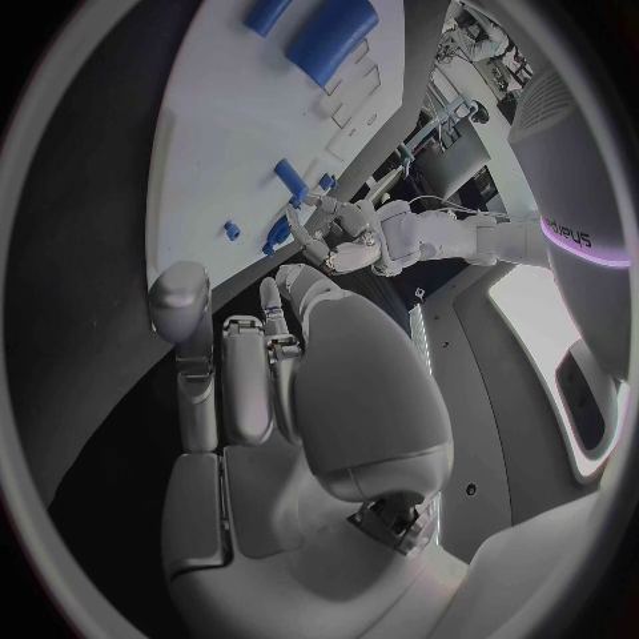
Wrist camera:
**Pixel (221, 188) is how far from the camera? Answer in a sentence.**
Looking through the camera, pixel (221, 188) is about 0.12 meters away.

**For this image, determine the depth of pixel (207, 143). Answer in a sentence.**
The distance between the lens and pixel (207, 143) is 0.08 meters.

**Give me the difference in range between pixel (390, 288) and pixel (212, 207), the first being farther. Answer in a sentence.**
Taking pixel (212, 207) as the reference, pixel (390, 288) is farther away by 2.81 meters.

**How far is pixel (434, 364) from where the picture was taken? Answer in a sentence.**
The range from the camera to pixel (434, 364) is 1.97 meters.

